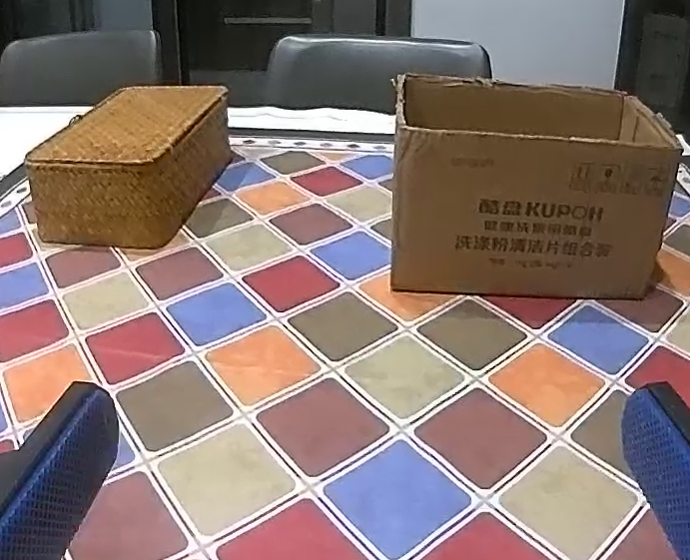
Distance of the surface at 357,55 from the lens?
0.95m
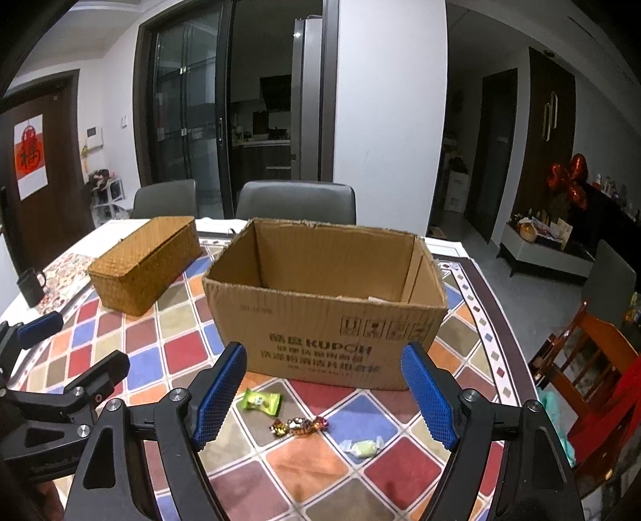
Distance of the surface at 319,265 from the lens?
0.35m
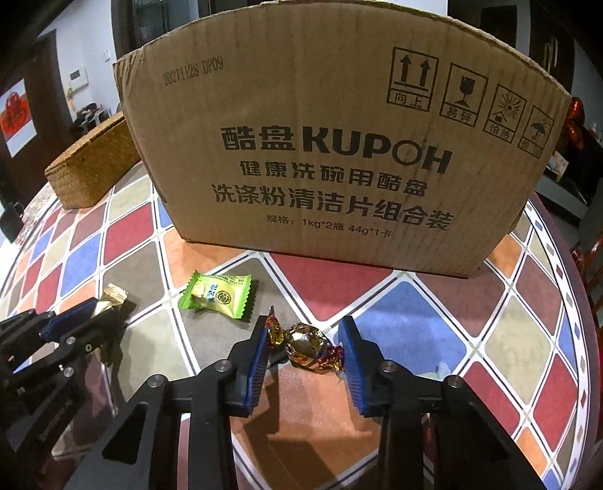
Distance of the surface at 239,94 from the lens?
0.07m
